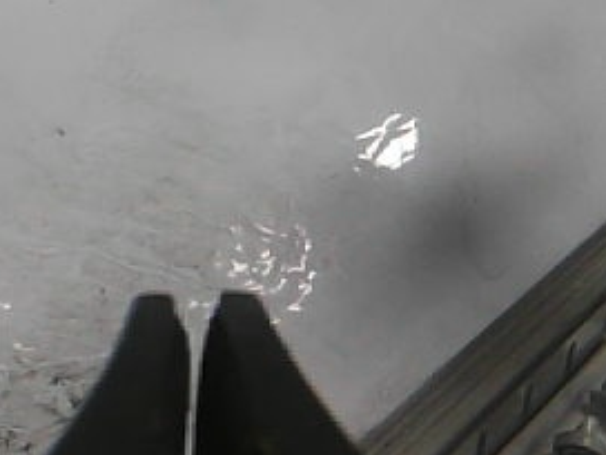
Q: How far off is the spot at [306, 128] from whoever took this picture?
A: Depth: 36.7 cm.
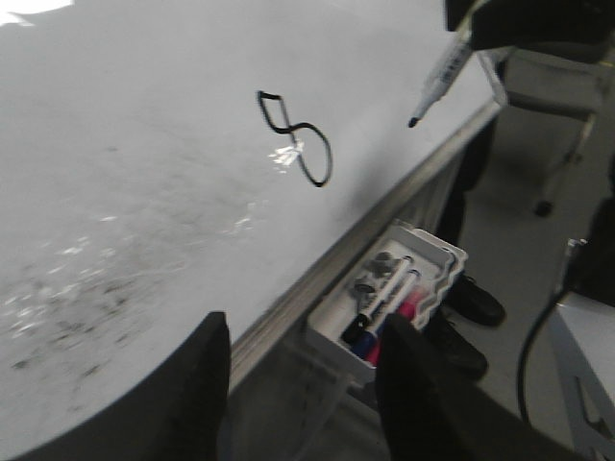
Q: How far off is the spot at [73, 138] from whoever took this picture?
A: Depth: 22.8 cm.
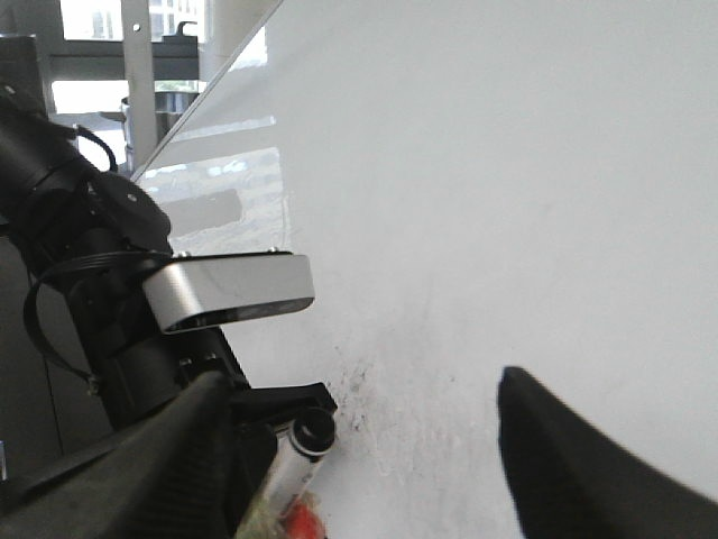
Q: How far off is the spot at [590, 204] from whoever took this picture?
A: Depth: 33.3 cm.
